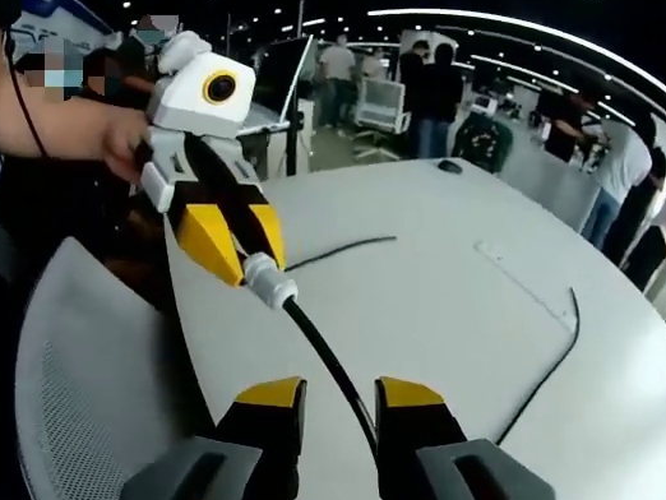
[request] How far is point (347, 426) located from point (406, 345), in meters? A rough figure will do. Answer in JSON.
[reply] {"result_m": 0.14}
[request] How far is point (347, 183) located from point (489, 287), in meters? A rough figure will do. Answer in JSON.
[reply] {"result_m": 0.45}
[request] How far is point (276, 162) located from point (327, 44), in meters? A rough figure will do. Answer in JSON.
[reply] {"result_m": 2.64}
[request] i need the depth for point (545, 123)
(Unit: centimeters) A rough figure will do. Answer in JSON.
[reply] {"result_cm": 251}
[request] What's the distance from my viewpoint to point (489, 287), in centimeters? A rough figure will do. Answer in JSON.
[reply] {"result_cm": 44}
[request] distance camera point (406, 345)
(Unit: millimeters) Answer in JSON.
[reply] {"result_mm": 339}
